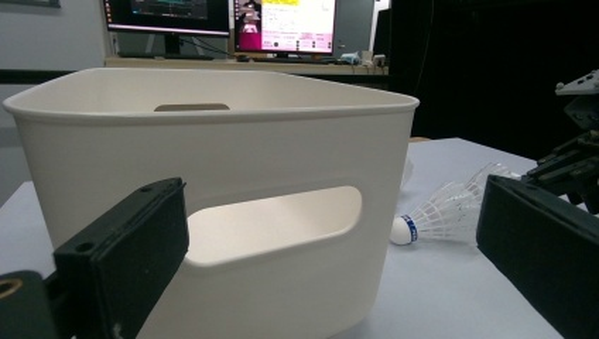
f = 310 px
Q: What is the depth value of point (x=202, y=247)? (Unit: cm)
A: around 26.6 cm
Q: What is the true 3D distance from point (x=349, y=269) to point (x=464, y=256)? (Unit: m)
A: around 0.172 m
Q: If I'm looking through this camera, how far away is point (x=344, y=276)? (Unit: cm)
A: around 16.7 cm
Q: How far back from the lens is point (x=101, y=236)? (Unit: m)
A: around 0.061 m
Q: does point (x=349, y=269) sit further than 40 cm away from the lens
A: no
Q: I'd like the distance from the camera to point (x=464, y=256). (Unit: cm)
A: around 28.2 cm
